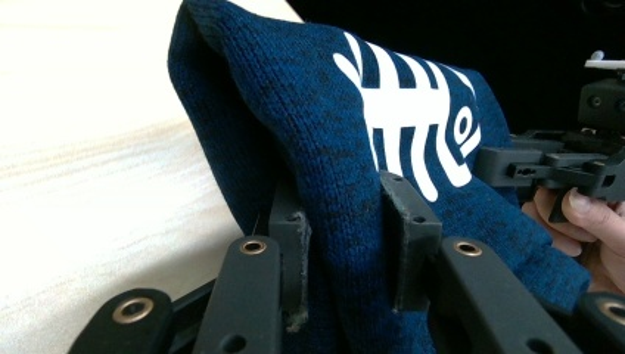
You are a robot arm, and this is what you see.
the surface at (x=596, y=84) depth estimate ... 224 mm
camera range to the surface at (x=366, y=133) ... 91 mm
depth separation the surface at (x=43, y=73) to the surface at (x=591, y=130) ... 63 mm
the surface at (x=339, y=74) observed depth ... 90 mm
